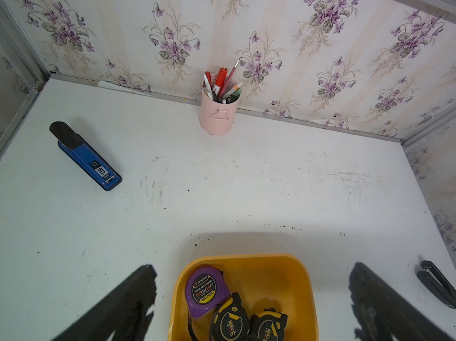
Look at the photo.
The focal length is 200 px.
Where in the image do you see a pink pen cup, and how far from the camera (in inches)? Answer in JSON.
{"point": [218, 113], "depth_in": 18.6}
At which pixel can you see the yellow storage box, and how far away, in inches? Answer in JSON.
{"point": [307, 293], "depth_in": 14.8}
Give a pixel on a purple tape measure, and its distance along the optical axis in inches. Answer in JSON.
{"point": [205, 288], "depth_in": 13.9}
Is the blue stapler at (86,157) to the gripper's left or to its right? Answer in JSON.
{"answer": "left"}
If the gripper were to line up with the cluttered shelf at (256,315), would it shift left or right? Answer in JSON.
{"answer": null}
